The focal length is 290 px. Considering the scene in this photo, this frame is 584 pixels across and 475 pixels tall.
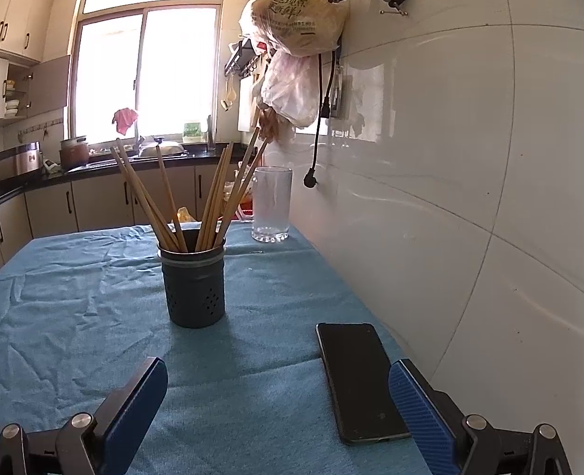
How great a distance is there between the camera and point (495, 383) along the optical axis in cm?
28.5

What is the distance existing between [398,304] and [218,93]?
188.9cm

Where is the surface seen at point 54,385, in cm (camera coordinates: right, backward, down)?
(-25.0, -19.2, 14.4)

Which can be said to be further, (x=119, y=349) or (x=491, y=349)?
(x=491, y=349)

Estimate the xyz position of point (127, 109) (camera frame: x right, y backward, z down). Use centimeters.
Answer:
(-104.4, -153.1, -88.0)

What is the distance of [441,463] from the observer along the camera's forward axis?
0.180 feet

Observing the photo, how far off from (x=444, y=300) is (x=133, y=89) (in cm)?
225.3

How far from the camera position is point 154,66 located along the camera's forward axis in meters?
1.679

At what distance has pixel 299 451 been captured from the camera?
18.6 cm

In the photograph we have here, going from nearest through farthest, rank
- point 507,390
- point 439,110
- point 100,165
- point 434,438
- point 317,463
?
point 434,438, point 317,463, point 507,390, point 439,110, point 100,165

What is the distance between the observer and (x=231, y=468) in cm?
16.4

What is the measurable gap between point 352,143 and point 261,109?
55.8 centimetres

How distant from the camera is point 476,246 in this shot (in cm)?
34.2

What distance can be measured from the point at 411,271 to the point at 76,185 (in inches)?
65.03

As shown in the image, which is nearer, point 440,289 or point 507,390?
point 507,390

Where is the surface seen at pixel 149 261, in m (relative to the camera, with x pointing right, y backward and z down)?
(-0.255, -0.471, 0.037)

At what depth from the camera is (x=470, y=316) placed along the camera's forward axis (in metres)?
0.347

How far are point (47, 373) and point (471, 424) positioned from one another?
367mm

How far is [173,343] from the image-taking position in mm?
294

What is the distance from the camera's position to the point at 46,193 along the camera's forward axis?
119.6cm

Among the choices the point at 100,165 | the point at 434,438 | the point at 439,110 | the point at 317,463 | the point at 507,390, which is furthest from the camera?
the point at 100,165

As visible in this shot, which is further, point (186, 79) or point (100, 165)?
point (186, 79)

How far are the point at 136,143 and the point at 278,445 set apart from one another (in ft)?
6.278
